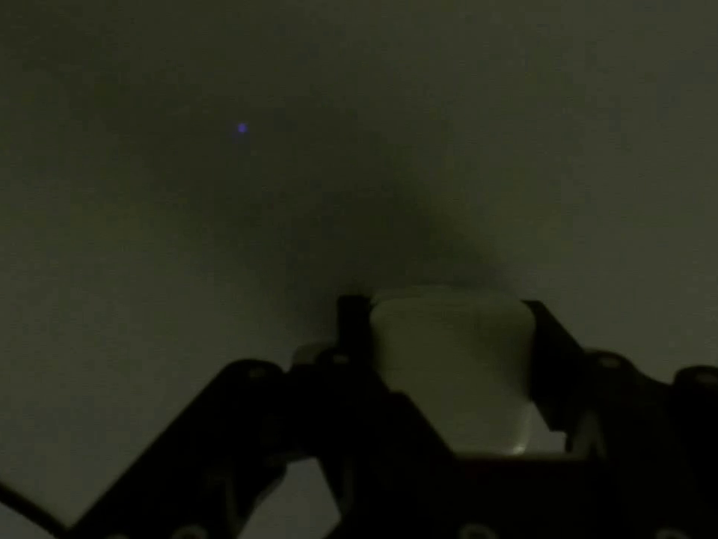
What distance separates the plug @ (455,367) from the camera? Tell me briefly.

The plug @ (455,367) sits about 15.2 centimeters away.

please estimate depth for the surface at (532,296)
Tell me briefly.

About 17.8 centimeters.

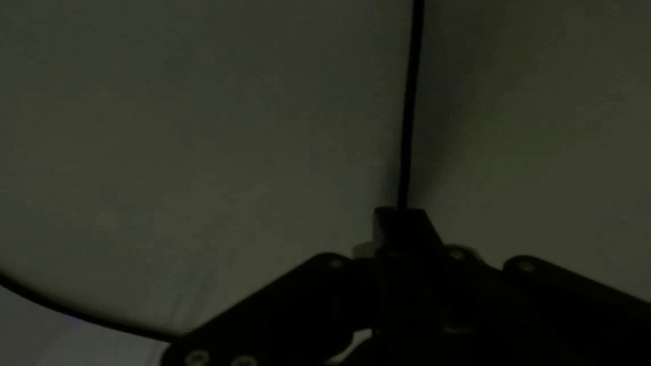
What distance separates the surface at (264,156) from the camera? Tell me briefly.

The surface at (264,156) sits about 16.6 centimeters away.

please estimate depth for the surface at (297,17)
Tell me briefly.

About 14.2 centimeters.

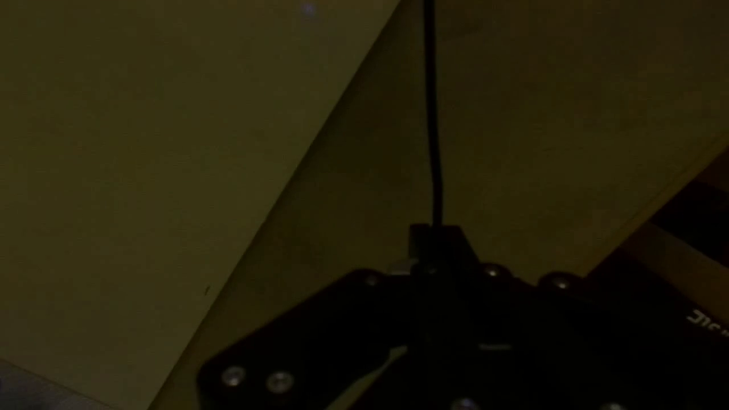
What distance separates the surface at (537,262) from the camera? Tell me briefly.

The surface at (537,262) sits about 21.0 centimeters away.

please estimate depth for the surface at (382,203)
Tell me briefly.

About 19.5 centimeters.

